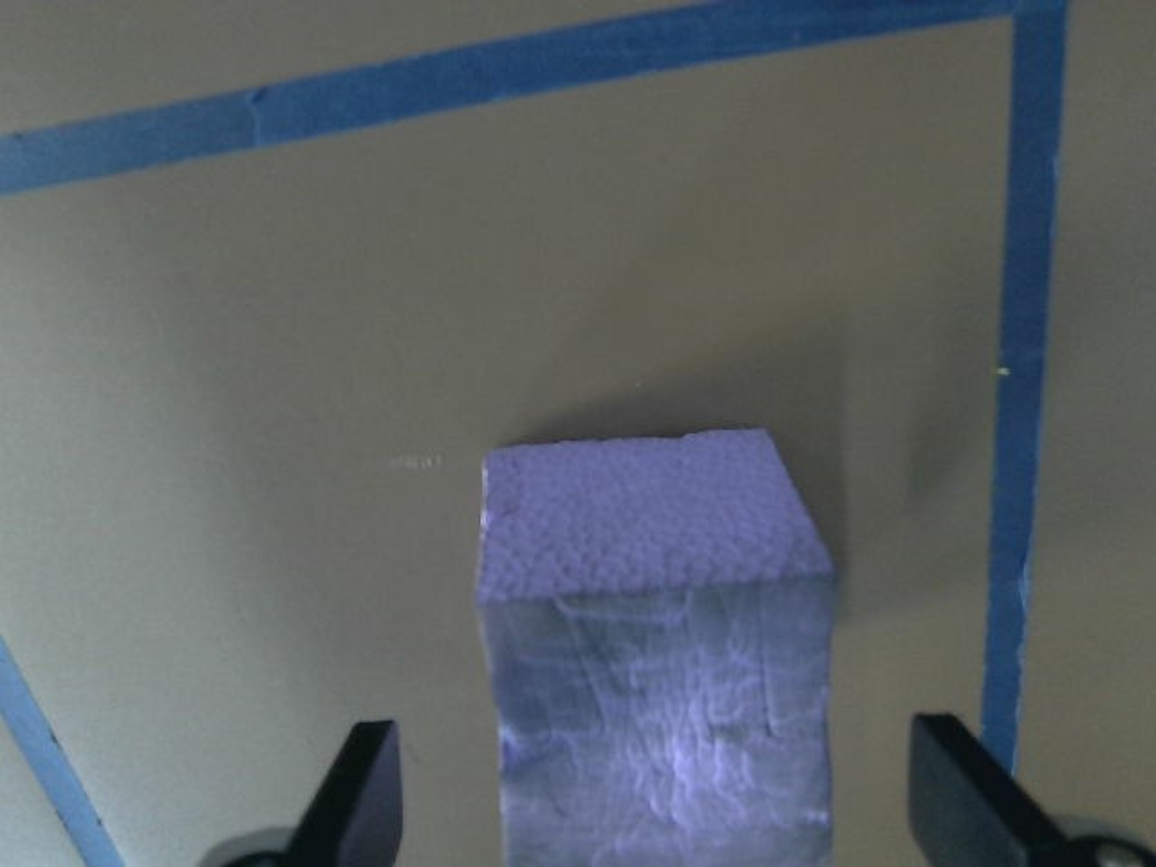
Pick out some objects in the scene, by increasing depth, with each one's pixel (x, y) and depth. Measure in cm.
1. purple foam block: [656, 615], 13.3 cm
2. blue tape: [674, 38], 15.1 cm
3. blue tape: [1039, 47], 15.2 cm
4. blue tape: [26, 721], 20.5 cm

